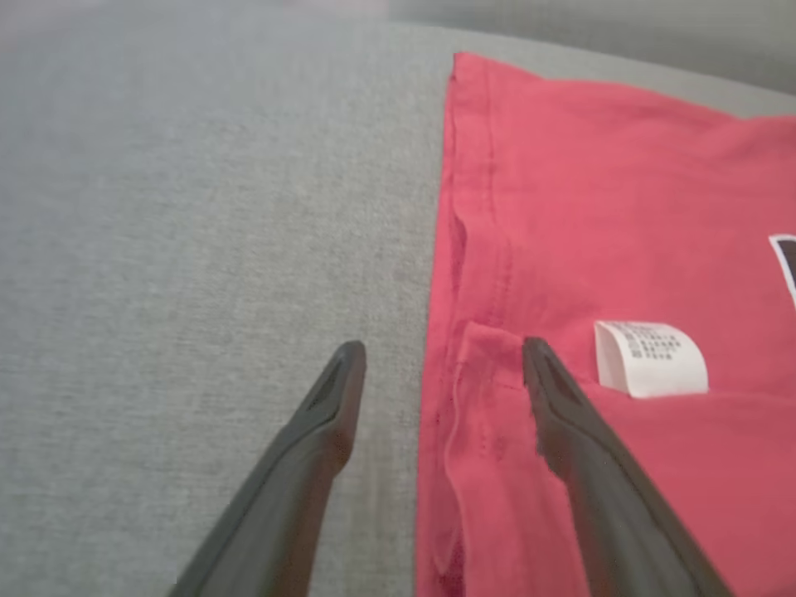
> What distance is there between the garment at <768, 233> and the small white label at <650, 359>?
0.112 meters
> How wide do my fingers need to spread to hold the small white label?
0.030 meters
